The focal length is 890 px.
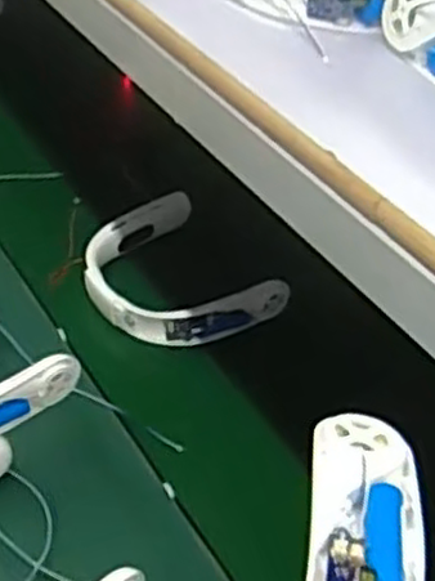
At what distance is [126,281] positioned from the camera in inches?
45.87

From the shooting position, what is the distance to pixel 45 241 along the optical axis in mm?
1272

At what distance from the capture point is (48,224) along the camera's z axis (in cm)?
128.2

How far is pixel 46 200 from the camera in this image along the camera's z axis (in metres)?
1.299

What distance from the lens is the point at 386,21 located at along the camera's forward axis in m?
0.579

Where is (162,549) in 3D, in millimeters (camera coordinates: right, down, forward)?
(-53, 248, 847)

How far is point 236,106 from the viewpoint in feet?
1.778

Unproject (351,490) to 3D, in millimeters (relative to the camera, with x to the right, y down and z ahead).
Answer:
(66, 99, 438)

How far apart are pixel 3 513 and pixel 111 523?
0.347 feet

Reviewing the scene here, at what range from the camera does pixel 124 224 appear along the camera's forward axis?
1.164m

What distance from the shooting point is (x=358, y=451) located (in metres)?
0.456

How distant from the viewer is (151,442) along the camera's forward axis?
0.946m

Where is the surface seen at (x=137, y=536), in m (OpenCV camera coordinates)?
(-0.078, 0.237, 0.855)
